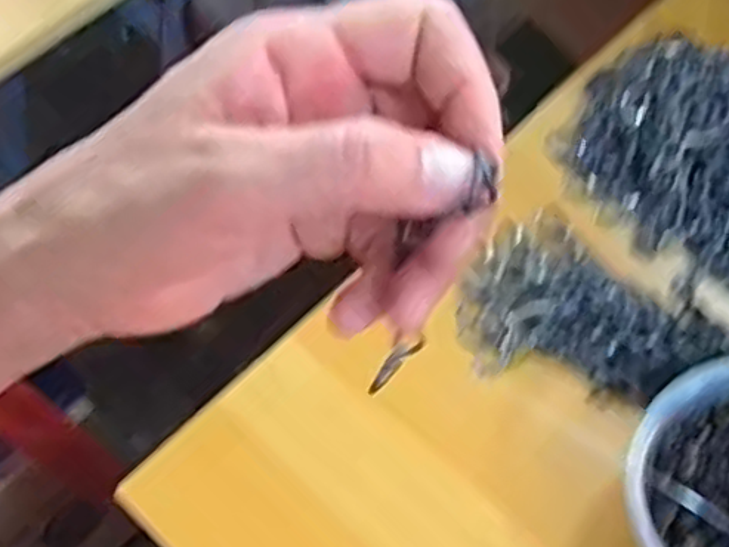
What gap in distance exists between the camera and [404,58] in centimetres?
22.7

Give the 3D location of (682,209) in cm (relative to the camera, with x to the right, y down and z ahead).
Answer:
(16.1, -3.2, 43.9)

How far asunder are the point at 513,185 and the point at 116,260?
0.935 feet

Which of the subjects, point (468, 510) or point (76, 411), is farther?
point (76, 411)

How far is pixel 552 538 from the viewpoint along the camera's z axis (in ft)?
1.191

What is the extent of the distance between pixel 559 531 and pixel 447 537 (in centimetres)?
4.9

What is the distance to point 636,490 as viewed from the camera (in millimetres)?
337

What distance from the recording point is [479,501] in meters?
0.378

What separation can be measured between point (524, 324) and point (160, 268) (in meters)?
0.226

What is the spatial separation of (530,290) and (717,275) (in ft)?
0.307

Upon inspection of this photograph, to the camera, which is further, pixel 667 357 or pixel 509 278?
pixel 509 278

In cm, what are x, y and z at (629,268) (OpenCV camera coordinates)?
(13.4, -0.2, 43.6)

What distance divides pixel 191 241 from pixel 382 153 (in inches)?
2.05

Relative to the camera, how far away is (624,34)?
0.519 meters

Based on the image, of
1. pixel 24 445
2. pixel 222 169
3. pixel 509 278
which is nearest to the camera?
pixel 222 169

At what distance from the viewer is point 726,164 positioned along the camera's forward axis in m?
0.434

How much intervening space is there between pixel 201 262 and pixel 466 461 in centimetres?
20.5

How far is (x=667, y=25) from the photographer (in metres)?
0.514

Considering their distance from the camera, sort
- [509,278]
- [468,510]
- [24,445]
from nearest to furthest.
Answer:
[468,510] → [509,278] → [24,445]

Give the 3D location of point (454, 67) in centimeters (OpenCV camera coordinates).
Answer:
(2.3, -4.9, 22.2)

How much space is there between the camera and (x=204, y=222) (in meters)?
0.217

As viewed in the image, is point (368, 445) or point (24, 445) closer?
point (368, 445)

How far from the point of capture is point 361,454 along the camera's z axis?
0.396 m
